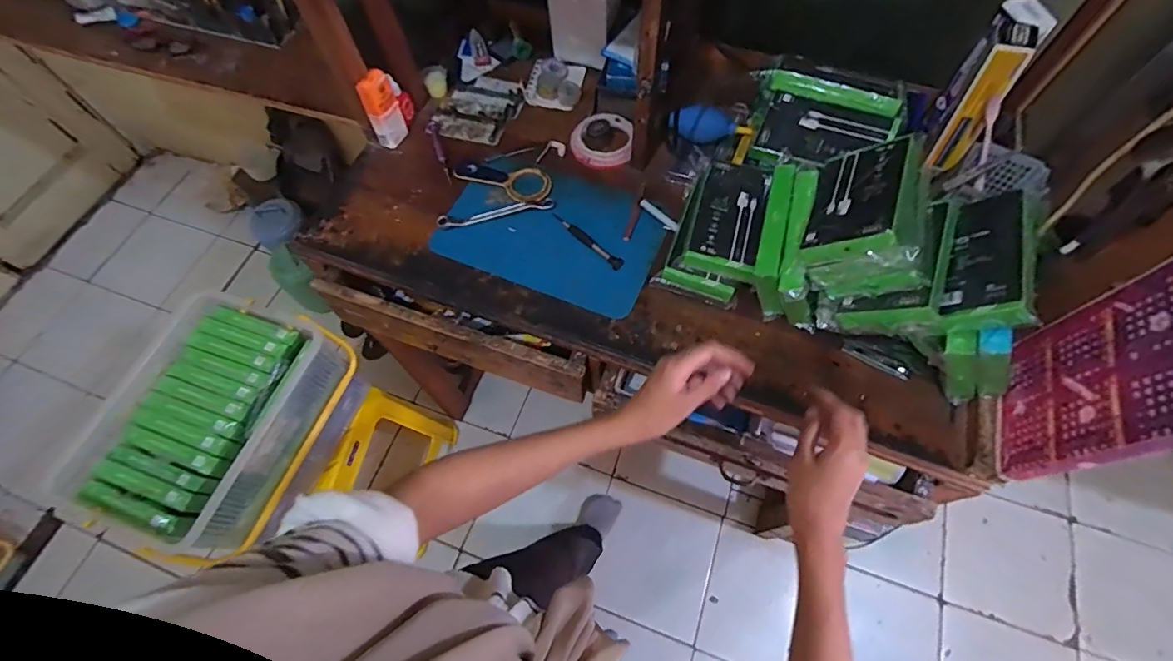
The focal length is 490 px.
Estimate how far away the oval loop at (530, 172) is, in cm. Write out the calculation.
Opposite edges: (502, 187), (552, 186)
True size parallel to the image plane ≈ 7.3 cm
Size in pixels = √((552 - 502)² + (187 - 186)²) = 50 px
Depth = focal length × true size / size in pixels = 490 × 7.3 / 50 = 71.5 cm
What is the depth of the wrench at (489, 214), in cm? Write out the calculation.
Opposite edges: (436, 224), (555, 203)
True size parallel to the image plane ≈ 16.8 cm
Size in pixels = √((555 - 436)² + (224 - 203)²) = 121 px
Depth = focal length × true size / size in pixels = 490 × 16.8 / 121 = 68.0 cm
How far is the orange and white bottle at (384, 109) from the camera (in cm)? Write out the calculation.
Opposite edges: (369, 69), (401, 143)
True size parallel to the image plane ≈ 11.8 cm
Size in pixels = √((401 - 369)² + (143 - 69)²) = 81 px
Depth = focal length × true size / size in pixels = 490 × 11.8 / 81 = 71.4 cm
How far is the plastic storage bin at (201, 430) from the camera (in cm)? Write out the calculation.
Opposite edges: (299, 316), (138, 556)
True size parallel to the image plane ≈ 45.6 cm
Size in pixels = √((299 - 138)² + (556 - 316)²) = 289 px
Depth = focal length × true size / size in pixels = 490 × 45.6 / 289 = 77.3 cm
